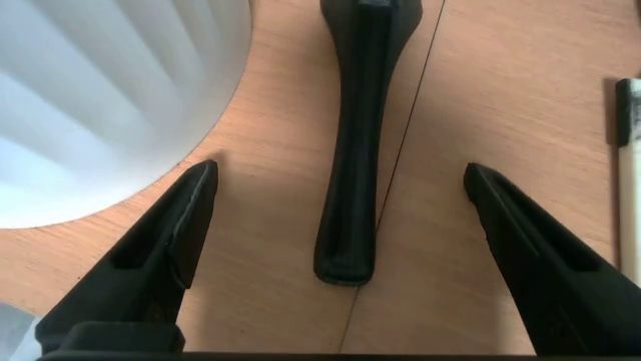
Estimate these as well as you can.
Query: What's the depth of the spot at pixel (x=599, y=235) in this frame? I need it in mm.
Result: approximately 133 mm
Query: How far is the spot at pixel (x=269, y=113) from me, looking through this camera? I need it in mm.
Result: approximately 151 mm
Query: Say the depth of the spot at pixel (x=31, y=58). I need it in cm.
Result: approximately 8.0 cm
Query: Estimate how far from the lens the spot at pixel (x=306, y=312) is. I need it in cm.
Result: approximately 13.2 cm
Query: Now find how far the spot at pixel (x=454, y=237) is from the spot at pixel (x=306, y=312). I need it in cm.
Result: approximately 6.9 cm
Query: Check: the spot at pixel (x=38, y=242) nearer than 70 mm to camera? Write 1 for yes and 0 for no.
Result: 0
